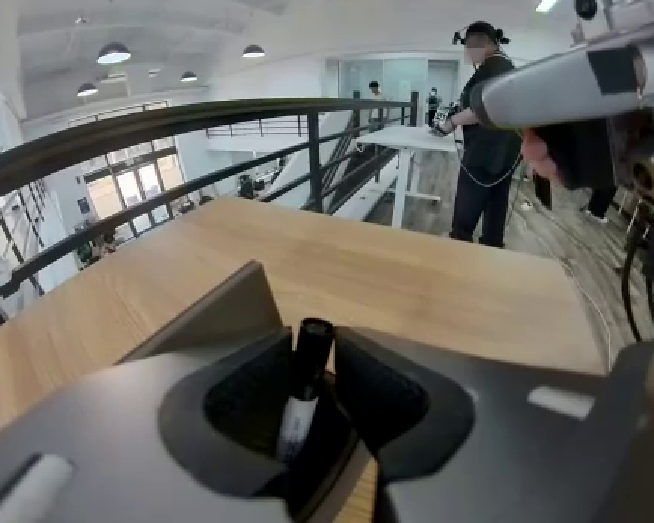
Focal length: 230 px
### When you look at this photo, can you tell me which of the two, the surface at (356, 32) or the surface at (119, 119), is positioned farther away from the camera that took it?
surface at (356, 32)

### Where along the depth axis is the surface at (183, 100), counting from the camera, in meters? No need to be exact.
4.7

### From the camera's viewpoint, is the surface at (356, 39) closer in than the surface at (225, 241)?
no

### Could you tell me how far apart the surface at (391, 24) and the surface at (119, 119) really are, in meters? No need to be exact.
5.3

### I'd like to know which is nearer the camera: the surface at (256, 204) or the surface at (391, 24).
surface at (256, 204)

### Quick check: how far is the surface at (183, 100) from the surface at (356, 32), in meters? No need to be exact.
5.0

